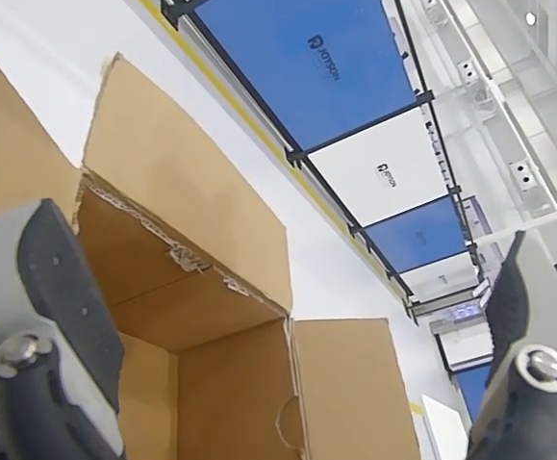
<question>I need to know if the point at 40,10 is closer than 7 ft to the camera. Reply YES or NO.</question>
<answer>YES.</answer>
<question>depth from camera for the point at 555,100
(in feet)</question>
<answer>Roughly 21.0 ft.</answer>
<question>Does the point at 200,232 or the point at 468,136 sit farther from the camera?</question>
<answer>Probably the point at 468,136.</answer>
